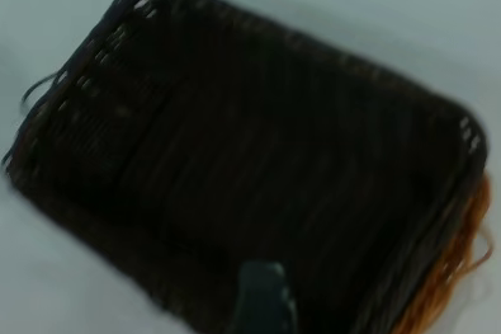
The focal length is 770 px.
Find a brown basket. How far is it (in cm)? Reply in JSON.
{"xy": [206, 140], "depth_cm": 66.5}
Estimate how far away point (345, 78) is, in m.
0.531
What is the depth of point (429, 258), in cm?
45.6
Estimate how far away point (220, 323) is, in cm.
48.8
